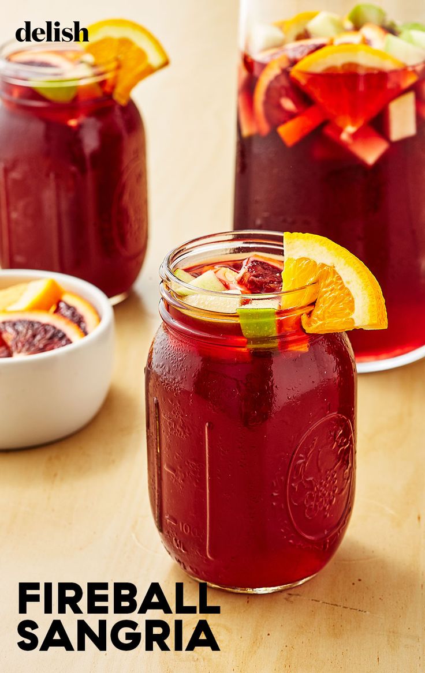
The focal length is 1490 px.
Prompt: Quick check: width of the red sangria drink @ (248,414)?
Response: 3.1 inches

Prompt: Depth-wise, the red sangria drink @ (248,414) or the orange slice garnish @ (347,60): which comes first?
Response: The red sangria drink

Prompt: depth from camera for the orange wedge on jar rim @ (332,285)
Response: 22.0 inches

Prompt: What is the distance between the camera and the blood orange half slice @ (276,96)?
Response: 27.6 inches

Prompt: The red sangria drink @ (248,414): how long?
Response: 5.5 inches

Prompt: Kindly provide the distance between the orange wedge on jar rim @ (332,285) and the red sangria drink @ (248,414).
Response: 2.3 inches

